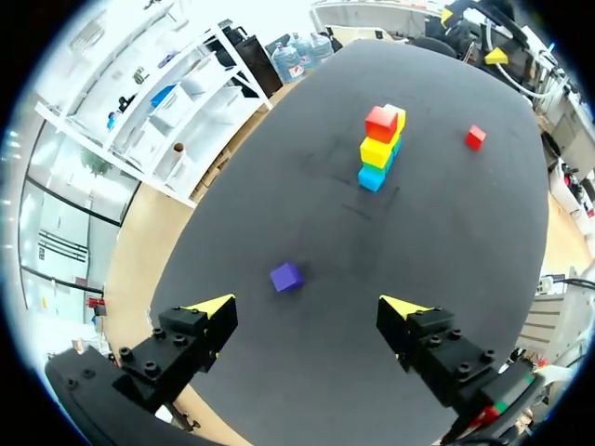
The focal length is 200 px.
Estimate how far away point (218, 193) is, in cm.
38.5
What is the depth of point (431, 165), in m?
0.262
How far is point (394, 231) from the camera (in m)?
0.256
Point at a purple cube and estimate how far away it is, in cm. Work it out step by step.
Position in the image: (285, 276)
Endpoints: (282, 265), (291, 289)
Span in pixels = sqrt((291 - 282)^2 + (289 - 265)^2) = 26 px
Physical span: about 3.5 cm
Distance from the camera = focal length * physical span / span in pixels = 200 * 3.5 / 26 = 26.9 cm
